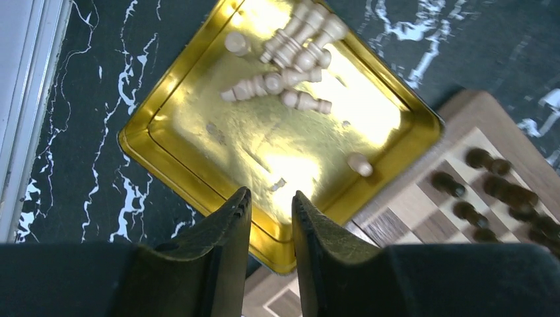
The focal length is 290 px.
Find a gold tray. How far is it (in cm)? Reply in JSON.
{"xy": [214, 145], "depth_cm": 25.1}
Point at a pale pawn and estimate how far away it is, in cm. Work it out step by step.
Position in the image: (296, 99)
Edge pixels: (280, 97), (332, 106)
Apparent size = sqrt((332 - 280)^2 + (106 - 97)^2) = 53 px
Physical size ≈ 4.2 cm
Depth = focal length * physical size / apparent size = 290 * 4.2 / 53 = 23.0 cm
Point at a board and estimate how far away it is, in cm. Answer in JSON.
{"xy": [407, 216], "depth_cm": 24.0}
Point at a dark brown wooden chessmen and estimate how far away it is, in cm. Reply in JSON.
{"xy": [479, 160], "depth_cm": 21.5}
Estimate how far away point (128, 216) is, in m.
0.28
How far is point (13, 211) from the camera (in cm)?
28.4
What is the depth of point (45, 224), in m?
0.28
